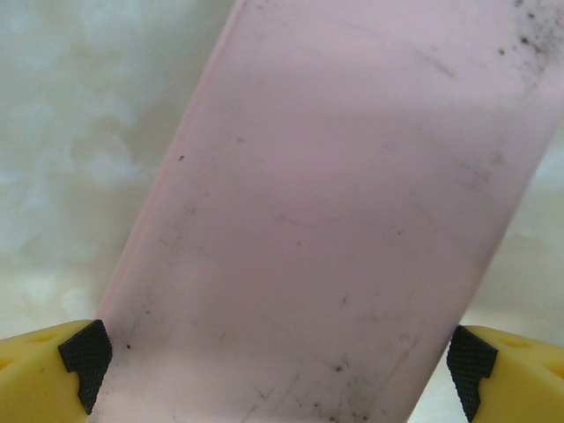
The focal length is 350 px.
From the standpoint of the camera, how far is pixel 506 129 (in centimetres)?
8.8

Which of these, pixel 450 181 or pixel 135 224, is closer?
pixel 450 181

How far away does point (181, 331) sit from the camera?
0.331 ft

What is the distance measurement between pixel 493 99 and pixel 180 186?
0.09 meters

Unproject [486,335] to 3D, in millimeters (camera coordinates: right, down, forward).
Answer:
(51, 29, 82)

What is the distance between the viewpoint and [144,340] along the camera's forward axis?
3.99 inches

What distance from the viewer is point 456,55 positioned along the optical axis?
0.09 metres

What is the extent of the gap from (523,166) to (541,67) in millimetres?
25

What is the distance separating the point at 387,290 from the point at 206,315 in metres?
0.05

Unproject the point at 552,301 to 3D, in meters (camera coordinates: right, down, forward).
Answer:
(0.089, 0.028, 0.110)

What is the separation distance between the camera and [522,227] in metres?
0.11

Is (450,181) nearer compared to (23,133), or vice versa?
(450,181)

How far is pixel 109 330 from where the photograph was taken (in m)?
0.10

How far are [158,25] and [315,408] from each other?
0.13 m

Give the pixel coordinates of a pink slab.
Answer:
[335, 221]

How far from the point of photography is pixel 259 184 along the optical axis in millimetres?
98

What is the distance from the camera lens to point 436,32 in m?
0.09
